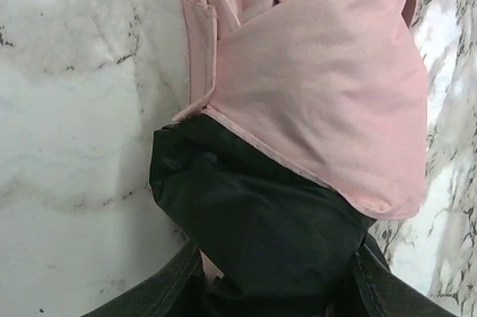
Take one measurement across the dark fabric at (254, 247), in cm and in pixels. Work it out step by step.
Physical size ≈ 5.4 cm
Endpoints: (151, 186), (333, 294)
Apparent size = √((333 - 151)² + (294 - 186)²) = 212 px
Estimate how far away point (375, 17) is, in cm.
10.3
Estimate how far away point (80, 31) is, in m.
0.125
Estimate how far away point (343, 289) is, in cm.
10.5
